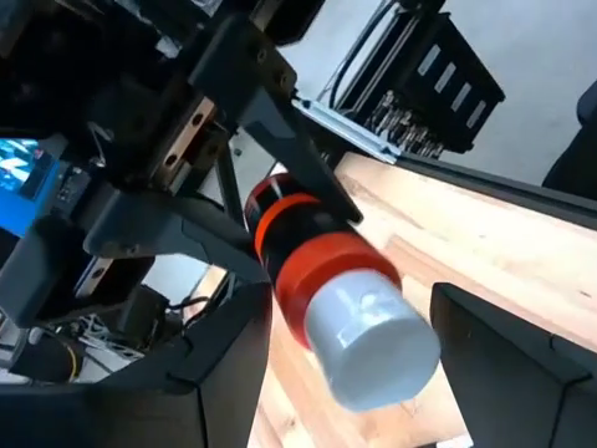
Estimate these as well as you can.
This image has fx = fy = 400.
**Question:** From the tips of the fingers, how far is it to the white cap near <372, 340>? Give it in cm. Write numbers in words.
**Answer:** three centimetres

